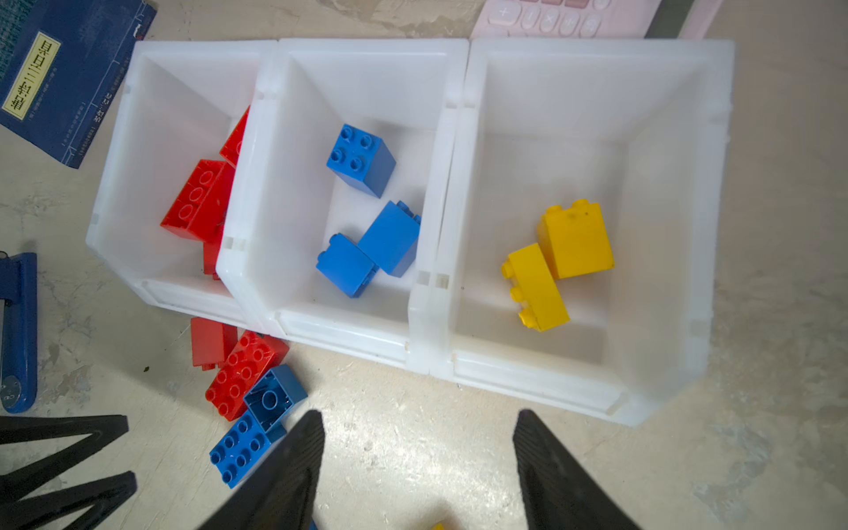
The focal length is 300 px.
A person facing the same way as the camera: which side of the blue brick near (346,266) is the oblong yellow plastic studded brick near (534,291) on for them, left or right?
right
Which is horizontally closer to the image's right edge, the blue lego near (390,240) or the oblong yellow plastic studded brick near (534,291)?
the oblong yellow plastic studded brick
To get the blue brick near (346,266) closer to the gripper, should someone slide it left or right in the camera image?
right
